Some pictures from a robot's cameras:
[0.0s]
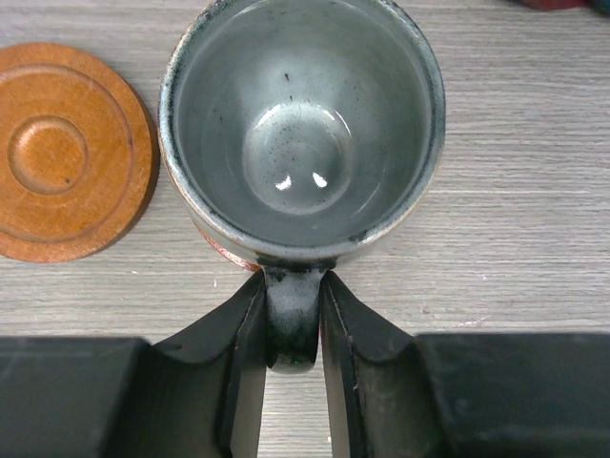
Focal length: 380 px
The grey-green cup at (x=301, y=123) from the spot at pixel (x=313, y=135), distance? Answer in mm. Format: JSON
{"estimate_mm": 6}

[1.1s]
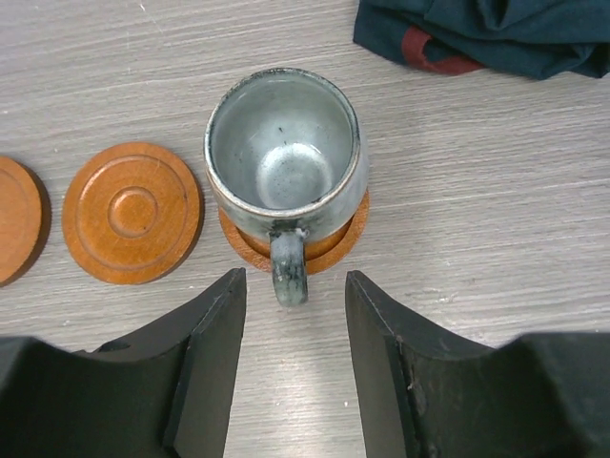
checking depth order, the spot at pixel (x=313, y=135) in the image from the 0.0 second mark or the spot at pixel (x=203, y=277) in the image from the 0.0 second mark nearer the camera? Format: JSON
{"estimate": "spot at pixel (x=313, y=135) in the image from the 0.0 second mark"}

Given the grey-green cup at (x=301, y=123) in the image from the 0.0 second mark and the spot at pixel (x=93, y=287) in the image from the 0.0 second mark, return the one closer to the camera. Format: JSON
{"estimate": "grey-green cup at (x=301, y=123) in the image from the 0.0 second mark"}

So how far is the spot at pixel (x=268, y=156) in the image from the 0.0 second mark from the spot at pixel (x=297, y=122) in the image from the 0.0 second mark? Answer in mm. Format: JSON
{"estimate_mm": 16}

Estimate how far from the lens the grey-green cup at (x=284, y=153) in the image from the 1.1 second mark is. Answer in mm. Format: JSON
{"estimate_mm": 267}

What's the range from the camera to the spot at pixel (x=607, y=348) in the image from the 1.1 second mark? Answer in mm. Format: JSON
{"estimate_mm": 33}

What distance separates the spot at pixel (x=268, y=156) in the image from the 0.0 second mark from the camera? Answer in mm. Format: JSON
{"estimate_mm": 132}

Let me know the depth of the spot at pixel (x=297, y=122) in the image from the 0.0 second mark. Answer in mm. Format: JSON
{"estimate_mm": 132}

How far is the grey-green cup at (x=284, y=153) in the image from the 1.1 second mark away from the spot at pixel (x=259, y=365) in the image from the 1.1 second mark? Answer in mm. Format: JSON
{"estimate_mm": 152}

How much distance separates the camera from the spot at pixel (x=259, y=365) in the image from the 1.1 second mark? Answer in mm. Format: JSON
{"estimate_mm": 266}

